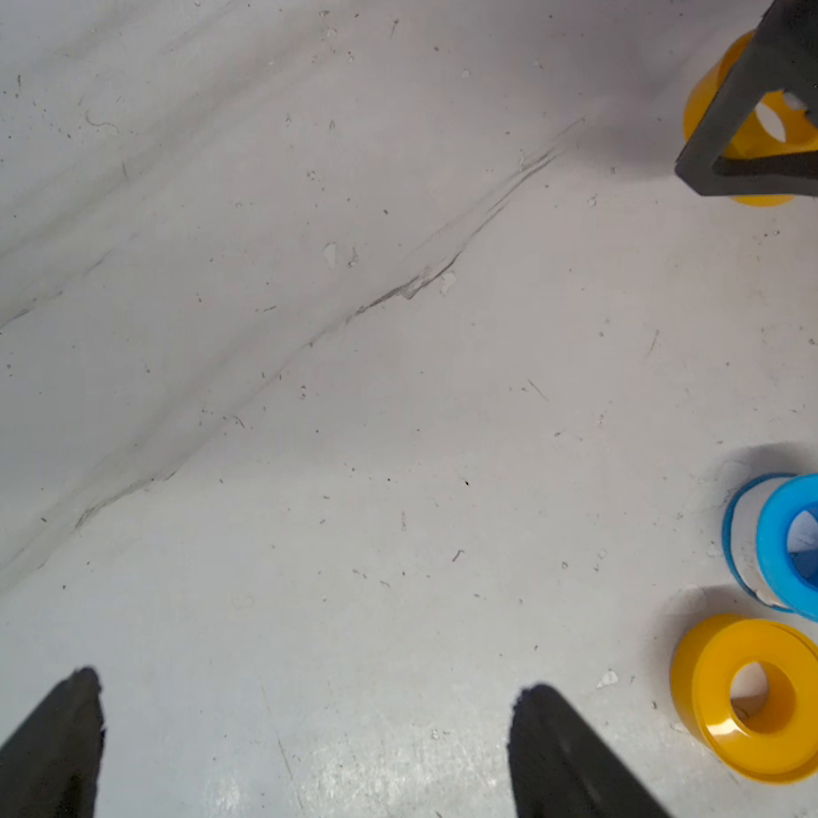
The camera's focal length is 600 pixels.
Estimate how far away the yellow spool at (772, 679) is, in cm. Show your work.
Actual size ≈ 5.6 cm
Edge pixels: (712, 748), (809, 639)
Size in pixels = √((809 − 712)² + (748 − 639)²) = 146 px
Depth = focal length × actual size ÷ size in pixels = 600 × 5.6 ÷ 146 = 23.0 cm
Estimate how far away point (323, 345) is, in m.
0.274
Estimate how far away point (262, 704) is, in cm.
25.3
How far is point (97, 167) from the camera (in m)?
0.291
